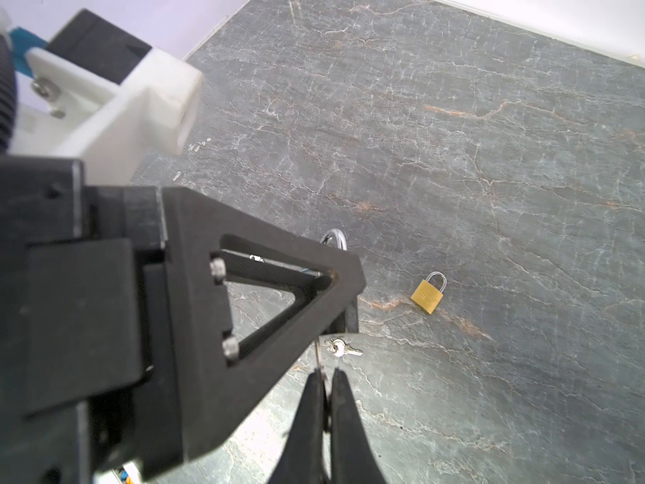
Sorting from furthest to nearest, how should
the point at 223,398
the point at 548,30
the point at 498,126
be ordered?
the point at 548,30 > the point at 498,126 > the point at 223,398

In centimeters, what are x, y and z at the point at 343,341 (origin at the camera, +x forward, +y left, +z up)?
(28.7, -2.2, -9.7)

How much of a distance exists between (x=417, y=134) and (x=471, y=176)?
0.086 metres

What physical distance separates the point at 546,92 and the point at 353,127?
259mm

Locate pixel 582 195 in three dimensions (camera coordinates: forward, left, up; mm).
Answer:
(304, -296, 50)

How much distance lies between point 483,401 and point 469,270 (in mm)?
117

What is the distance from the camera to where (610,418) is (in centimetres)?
23.9

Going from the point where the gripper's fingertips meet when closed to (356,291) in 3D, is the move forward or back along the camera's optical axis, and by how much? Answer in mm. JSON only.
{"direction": "forward", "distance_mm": 20}

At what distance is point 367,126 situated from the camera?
0.375 meters

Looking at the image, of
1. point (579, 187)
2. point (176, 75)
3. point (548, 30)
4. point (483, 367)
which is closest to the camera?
point (176, 75)

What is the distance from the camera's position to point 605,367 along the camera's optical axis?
251 millimetres

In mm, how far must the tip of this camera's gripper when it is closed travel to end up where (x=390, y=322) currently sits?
208

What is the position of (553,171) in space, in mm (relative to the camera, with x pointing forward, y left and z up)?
(318, -274, 78)

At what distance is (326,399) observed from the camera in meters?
0.081

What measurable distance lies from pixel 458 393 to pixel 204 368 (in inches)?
10.60

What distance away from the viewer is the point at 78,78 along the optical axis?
9.1cm

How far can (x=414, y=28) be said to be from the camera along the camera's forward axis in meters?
0.426

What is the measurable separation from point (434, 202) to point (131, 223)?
1.046 feet

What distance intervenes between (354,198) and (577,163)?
0.264 metres

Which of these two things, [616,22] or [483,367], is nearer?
[483,367]

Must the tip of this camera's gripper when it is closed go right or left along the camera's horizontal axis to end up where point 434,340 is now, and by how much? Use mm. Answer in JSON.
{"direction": "right", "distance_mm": 114}

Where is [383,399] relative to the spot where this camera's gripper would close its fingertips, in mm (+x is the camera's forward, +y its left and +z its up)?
(171, -60, -95)

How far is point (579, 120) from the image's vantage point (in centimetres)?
33.4

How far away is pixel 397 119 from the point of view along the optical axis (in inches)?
14.64

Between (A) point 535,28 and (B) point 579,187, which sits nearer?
(B) point 579,187

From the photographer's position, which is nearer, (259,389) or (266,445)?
(259,389)

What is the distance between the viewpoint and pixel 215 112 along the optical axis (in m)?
0.424
